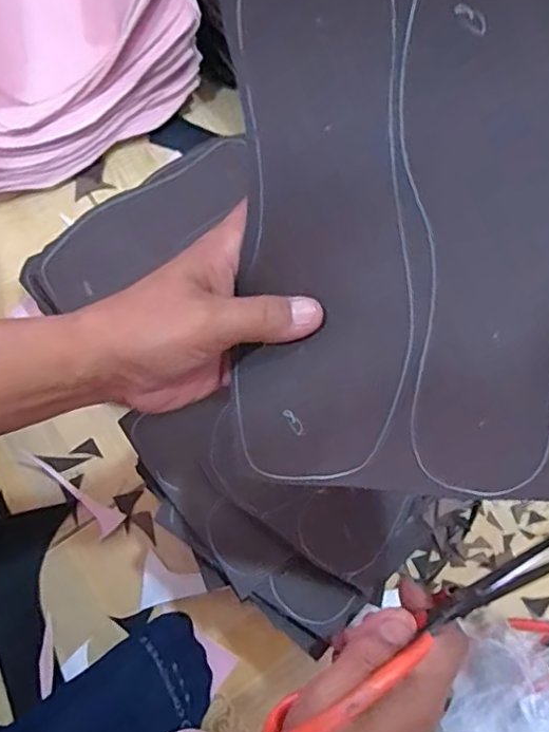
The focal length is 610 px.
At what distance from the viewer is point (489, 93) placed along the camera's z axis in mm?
274

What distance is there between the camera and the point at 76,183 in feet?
2.133

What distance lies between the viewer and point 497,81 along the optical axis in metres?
0.272

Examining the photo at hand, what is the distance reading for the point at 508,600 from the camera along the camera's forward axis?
20.82 inches

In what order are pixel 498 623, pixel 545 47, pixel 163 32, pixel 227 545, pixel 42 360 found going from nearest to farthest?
pixel 545 47 → pixel 42 360 → pixel 227 545 → pixel 498 623 → pixel 163 32

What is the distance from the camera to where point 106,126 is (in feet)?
2.109

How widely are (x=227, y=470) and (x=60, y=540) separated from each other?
20.1 centimetres

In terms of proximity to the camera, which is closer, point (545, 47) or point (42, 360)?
point (545, 47)

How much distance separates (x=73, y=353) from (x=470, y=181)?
0.205 metres

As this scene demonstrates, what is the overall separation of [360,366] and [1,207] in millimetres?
491

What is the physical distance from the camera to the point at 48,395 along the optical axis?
30.9cm

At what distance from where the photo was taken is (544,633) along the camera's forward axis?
0.518 m

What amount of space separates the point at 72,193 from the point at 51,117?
2.80 inches

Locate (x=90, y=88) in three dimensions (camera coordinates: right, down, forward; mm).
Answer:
(-179, -268, 623)

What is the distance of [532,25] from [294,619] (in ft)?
1.200

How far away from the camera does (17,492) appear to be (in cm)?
55.0

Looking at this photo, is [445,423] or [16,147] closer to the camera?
[445,423]

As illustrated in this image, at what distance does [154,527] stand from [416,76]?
42.2 centimetres

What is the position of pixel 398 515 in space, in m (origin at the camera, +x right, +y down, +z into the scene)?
(0.093, 0.114, 0.447)

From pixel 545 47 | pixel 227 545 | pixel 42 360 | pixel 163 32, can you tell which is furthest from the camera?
pixel 163 32

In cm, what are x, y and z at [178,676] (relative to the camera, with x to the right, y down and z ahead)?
(-7.9, 25.7, 48.2)

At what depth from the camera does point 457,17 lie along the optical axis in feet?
0.866
